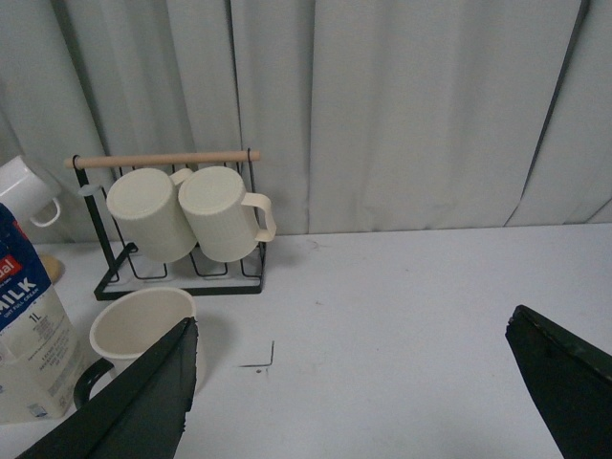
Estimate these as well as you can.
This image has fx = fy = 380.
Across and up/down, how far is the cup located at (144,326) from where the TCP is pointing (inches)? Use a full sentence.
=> To center the cup located at (144,326) on the tool axis, the gripper moves 6.9 in to the left and 8.2 in down.
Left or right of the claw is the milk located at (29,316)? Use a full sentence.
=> Relative to the gripper, the milk located at (29,316) is on the left.
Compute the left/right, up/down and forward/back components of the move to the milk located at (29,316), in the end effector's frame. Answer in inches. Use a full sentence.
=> The hand-frame displacement from the fingertips to the milk located at (29,316) is 9.4 in to the left, 5.7 in down and 6.2 in forward.
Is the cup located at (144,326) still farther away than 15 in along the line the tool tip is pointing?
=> no
